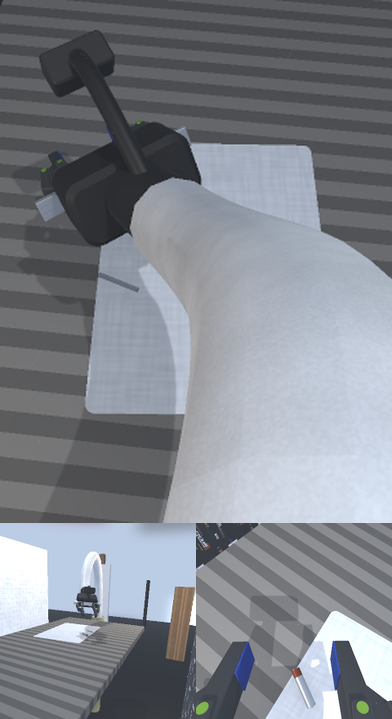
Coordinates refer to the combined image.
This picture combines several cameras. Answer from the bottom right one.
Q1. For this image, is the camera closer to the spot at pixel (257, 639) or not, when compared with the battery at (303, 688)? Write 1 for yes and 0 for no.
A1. 0

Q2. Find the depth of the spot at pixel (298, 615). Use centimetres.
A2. 21.7cm.

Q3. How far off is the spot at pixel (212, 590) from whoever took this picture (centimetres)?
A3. 22.9cm.

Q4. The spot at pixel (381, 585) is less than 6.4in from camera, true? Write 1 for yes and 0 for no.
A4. 0

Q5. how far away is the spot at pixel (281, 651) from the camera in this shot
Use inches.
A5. 7.8in.

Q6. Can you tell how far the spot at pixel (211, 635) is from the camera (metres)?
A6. 0.206m.

